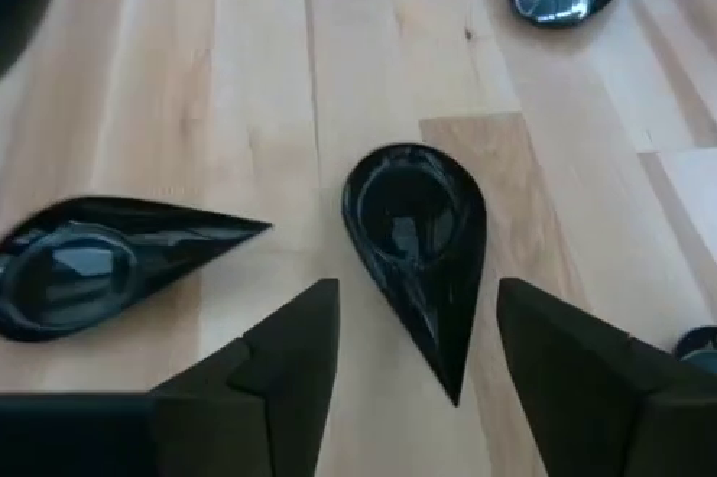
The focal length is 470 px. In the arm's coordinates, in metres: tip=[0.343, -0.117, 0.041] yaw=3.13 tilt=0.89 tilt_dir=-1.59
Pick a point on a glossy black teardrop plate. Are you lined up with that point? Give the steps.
Glossy black teardrop plate: at (101, 250)
Going straight down, the gripper lands at: (409, 361)
Gap right in the picture ~ -0.102 m
Gap up in the picture ~ 0.032 m
Picture right, in the arm's axes = (cos(yaw), sin(yaw)) = (cos(3.13), sin(3.13)) = (-1.000, 0.012)
Picture up, in the arm's axes = (-sin(yaw), cos(yaw)) = (-0.012, -1.000)
Move = gap right * picture right + gap up * picture up = -0.102 * (-1.000, 0.012) + 0.032 * (-0.012, -1.000) = (0.102, -0.033) m
Goal = tip + move = (0.343, -0.117) + (0.102, -0.033) = (0.445, -0.150) m
Distance to move = sqrt(0.102**2 + (-0.033)**2) = 0.107 m
Lined up (within 0.02 m)? 0.107 >= 0.02, so no
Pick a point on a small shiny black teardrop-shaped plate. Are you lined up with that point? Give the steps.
Small shiny black teardrop-shaped plate: at (412, 204)
Going straight down, the gripper lands at: (409, 361)
Gap right in the picture ~ 0.002 m
Gap up in the picture ~ 0.055 m
Picture right, in the arm's axes = (cos(yaw), sin(yaw)) = (cos(3.13), sin(3.13)) = (-1.000, 0.012)
Picture up, in the arm's axes = (-sin(yaw), cos(yaw)) = (-0.012, -1.000)
Move = gap right * picture right + gap up * picture up = 0.002 * (-1.000, 0.012) + 0.055 * (-0.012, -1.000) = (-0.003, -0.055) m
Goal = tip + move = (0.343, -0.117) + (-0.003, -0.055) = (0.340, -0.172) m
Distance to move = sqrt((-0.003)**2 + (-0.055)**2) = 0.055 m
Lined up (within 0.02 m)? 0.055 >= 0.02, so no
